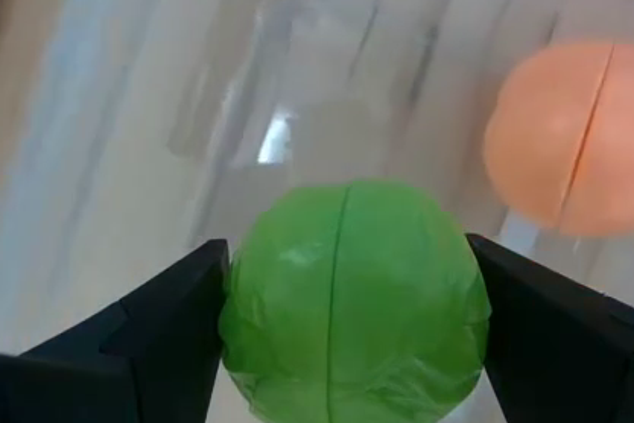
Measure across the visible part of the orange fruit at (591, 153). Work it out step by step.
Physical span ≈ 4.8 cm
Edge pixels: (581, 235), (606, 41)
Span in pixels = sqrt((606 - 581)^2 + (235 - 41)^2) = 196 px
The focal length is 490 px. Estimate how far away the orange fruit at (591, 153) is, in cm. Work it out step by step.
Depth = focal length * physical span / span in pixels = 490 * 4.8 / 196 = 12.0 cm
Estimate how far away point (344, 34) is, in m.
0.16
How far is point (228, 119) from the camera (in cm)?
16.4
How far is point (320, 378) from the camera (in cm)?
7.7
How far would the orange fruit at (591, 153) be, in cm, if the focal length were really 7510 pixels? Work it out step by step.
Depth = focal length * physical span / span in pixels = 7510 * 4.8 / 196 = 183.9 cm
